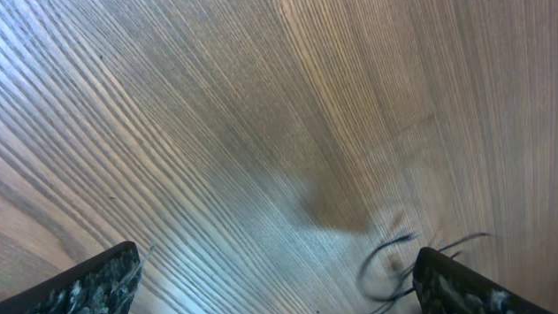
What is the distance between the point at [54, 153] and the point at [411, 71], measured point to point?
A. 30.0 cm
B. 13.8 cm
A. 30.0 cm
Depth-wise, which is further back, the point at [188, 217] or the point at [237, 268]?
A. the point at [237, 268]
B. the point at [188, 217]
A. the point at [237, 268]
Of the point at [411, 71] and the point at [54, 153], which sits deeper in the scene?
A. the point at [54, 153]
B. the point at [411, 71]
B. the point at [411, 71]
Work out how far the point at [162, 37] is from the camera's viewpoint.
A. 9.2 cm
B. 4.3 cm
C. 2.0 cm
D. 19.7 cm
D. 19.7 cm
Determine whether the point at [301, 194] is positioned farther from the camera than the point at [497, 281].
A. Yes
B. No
B. No
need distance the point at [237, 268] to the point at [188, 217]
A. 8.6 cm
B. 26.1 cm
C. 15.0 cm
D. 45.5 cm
A. 8.6 cm
